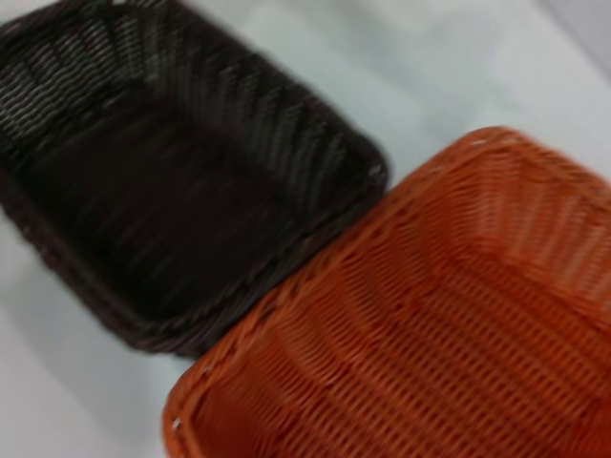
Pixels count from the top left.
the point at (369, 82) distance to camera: 518 millimeters
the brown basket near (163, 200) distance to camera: 460 millimeters
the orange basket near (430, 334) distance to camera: 386 millimeters
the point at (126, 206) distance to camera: 456 millimeters
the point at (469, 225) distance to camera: 414 millimeters
